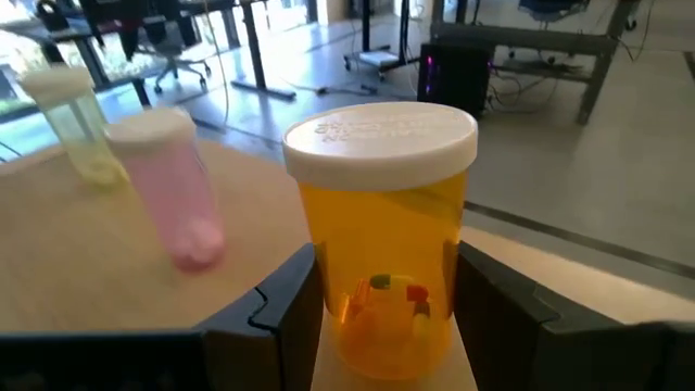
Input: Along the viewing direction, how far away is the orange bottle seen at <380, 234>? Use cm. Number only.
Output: 7.9
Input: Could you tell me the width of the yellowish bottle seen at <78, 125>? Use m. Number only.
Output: 0.024
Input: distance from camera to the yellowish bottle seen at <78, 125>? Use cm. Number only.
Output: 17.4
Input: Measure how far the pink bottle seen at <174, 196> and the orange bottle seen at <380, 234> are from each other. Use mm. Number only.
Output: 83
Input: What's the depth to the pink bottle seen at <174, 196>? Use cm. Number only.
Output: 12.3
